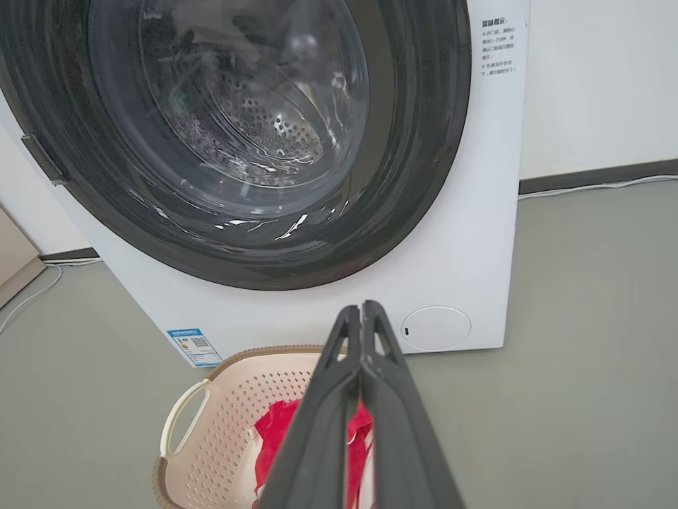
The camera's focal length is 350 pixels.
The basket located at (222, 424) is how far from the camera? [mm] No need to be exact. Digits only.
512
Of pixel (97, 27) and pixel (246, 362), which has the smaller depth?
pixel (97, 27)
How far is the basket located at (222, 424) away from pixel (520, 360)? [mm] No need to be exact. Digits only.
473
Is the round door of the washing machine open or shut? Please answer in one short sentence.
The round door of the washing machine is shut.
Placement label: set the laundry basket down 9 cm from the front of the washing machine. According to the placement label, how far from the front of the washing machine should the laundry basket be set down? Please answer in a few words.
9 cm
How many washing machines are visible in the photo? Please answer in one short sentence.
There is one washing machine visible.
Do you think pixel (400, 99) or pixel (219, 474) is closer to the camera?
pixel (400, 99)
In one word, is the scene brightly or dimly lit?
Brightly
